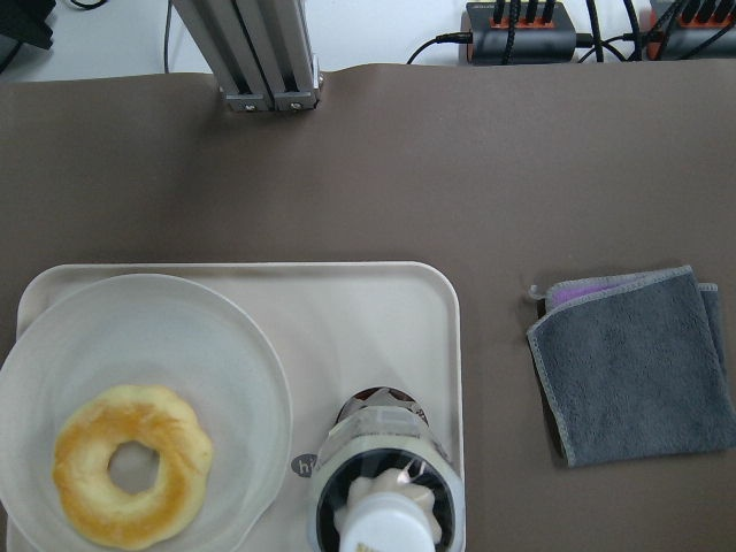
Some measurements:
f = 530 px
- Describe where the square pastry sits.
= The pastry is ring-shaped, on a white plate.
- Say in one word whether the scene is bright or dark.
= Bright
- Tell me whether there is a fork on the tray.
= No, there is no fork on the tray.
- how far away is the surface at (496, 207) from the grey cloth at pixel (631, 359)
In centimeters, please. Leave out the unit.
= 14.2
